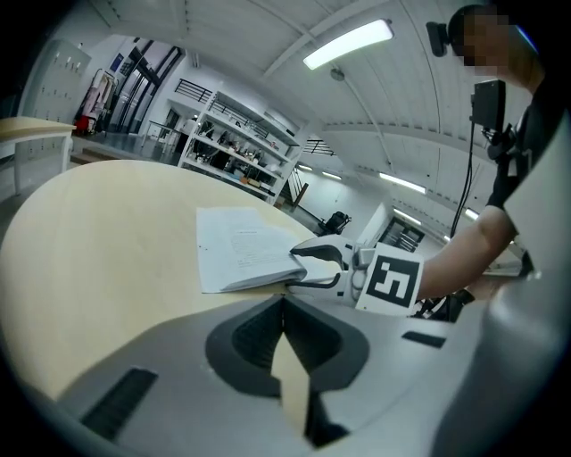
Let me know the depth of the spot at pixel (x=340, y=156). ~3.79 metres
Say whether the spot at pixel (x=277, y=175) is located less than 2 metres from the camera that shot this. Return a boolean. false
Find the distance between the spot at pixel (x=387, y=194) and the camera. ~4.16 metres
Find the distance between the spot at pixel (x=340, y=253) and the camera. ~0.21 metres
What depth does the camera see the spot at pixel (x=169, y=296) at? ~0.12 metres
